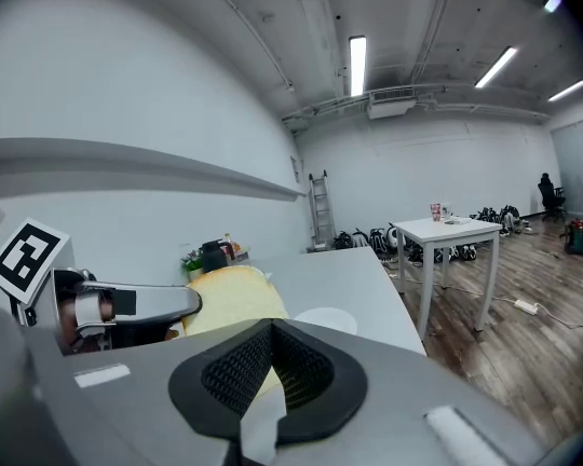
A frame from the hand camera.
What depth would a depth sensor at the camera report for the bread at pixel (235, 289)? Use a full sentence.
The bread at pixel (235, 289) sits 0.15 metres from the camera.
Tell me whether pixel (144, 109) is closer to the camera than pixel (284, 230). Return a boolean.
true
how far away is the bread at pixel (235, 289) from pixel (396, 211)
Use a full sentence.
Measured point to point, pixel (396, 211) and the bread at pixel (235, 289) are 3.80 metres apart.
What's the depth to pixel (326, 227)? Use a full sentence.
The range from the camera to pixel (326, 227) is 3.75 metres.
